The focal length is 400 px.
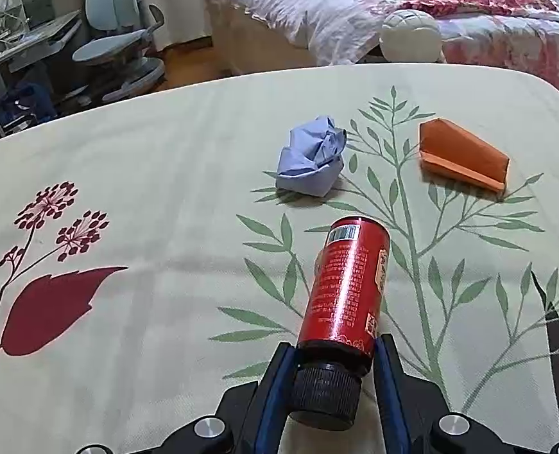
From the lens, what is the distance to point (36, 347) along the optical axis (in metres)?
0.17

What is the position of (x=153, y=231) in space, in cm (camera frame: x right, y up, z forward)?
(-7.1, -0.2, 21.4)

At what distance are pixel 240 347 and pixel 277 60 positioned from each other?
0.93m

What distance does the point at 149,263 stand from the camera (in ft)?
0.64

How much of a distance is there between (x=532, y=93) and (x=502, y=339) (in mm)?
275

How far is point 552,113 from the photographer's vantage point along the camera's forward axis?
26.8 cm

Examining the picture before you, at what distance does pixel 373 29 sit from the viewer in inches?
21.67

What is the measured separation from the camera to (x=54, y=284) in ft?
0.64

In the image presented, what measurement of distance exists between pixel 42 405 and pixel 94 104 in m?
2.28

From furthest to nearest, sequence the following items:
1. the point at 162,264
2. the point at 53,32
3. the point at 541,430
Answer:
the point at 53,32
the point at 162,264
the point at 541,430

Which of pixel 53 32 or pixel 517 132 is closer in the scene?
pixel 517 132

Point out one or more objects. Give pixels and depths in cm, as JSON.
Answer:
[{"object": "red bottle", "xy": [347, 296], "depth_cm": 11.4}, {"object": "floral table", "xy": [72, 183], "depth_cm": 27.4}, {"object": "orange folded paper", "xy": [459, 155], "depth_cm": 20.8}, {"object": "crumpled lilac wad", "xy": [310, 155], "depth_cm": 21.9}]

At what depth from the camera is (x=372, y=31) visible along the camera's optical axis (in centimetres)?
55.1

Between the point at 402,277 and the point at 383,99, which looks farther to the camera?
the point at 383,99

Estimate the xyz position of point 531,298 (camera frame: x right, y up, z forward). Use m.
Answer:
(0.110, -0.030, 0.146)

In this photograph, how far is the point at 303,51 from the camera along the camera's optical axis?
67.2 cm

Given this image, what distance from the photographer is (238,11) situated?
3.747 feet

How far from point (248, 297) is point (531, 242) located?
142 mm
